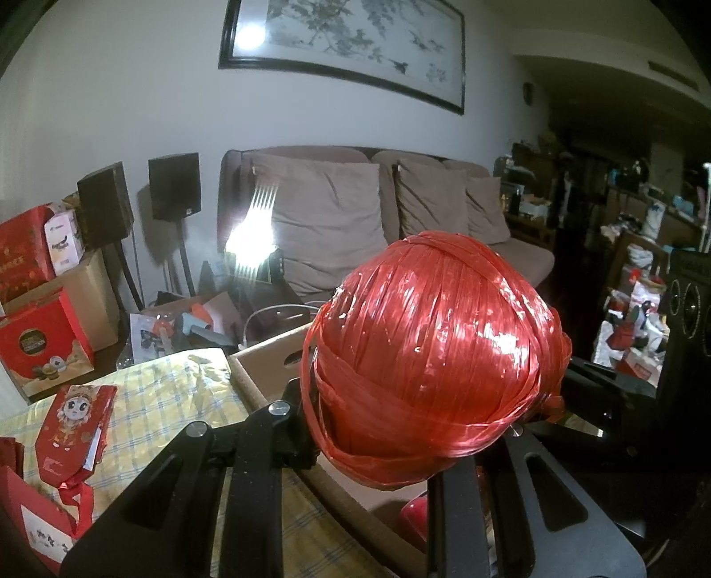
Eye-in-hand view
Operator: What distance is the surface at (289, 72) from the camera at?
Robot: 91.7 centimetres
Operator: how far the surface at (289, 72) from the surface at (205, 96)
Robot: 38.5 centimetres
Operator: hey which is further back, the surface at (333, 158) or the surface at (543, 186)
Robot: the surface at (543, 186)
